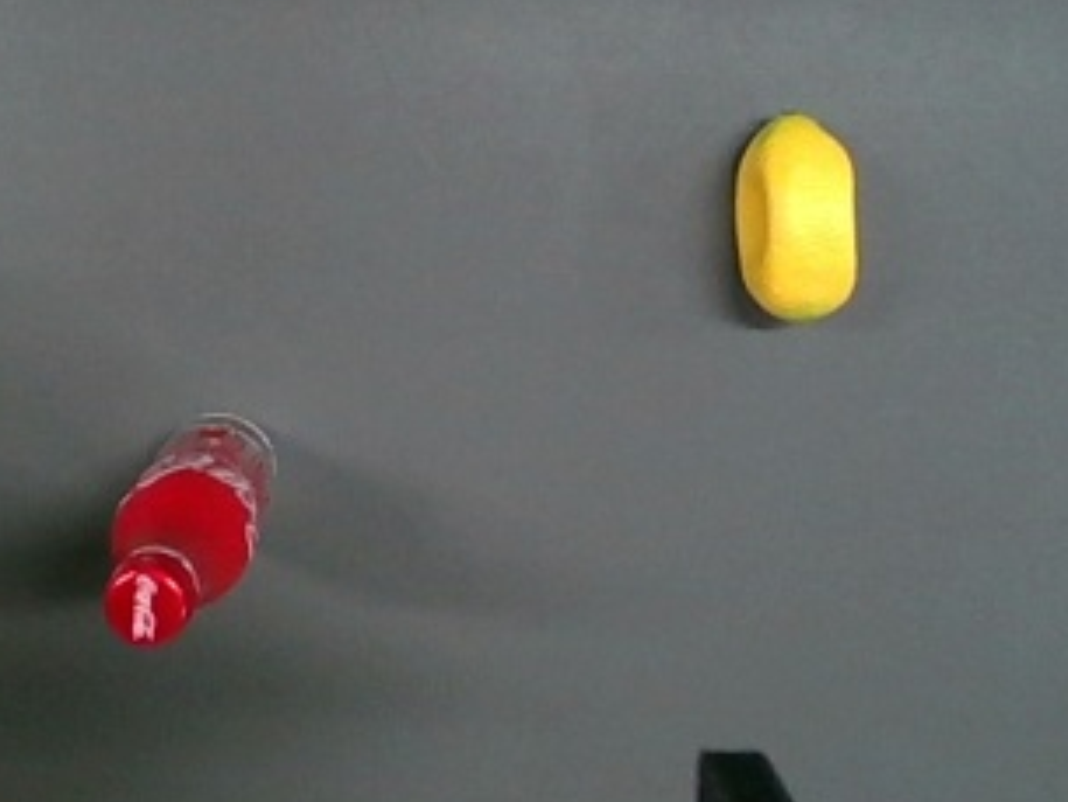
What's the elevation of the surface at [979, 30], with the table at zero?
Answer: approx. 0mm
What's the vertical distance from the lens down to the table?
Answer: approx. 595mm
